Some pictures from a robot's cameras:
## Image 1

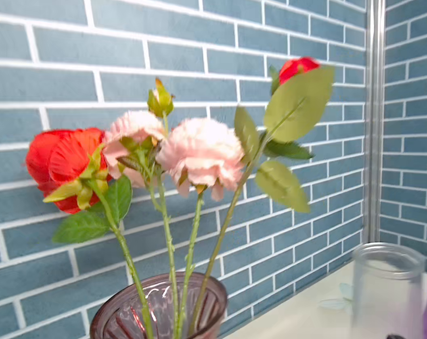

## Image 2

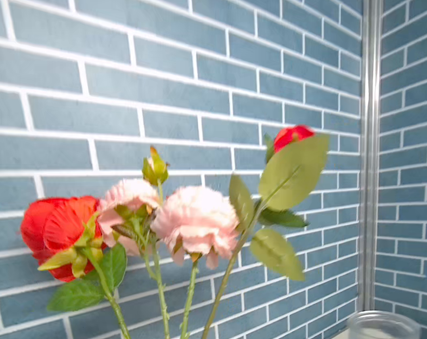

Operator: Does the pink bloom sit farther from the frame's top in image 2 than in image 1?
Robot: Yes
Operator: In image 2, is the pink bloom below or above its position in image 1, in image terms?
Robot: Below
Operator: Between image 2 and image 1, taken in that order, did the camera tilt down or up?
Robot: Down
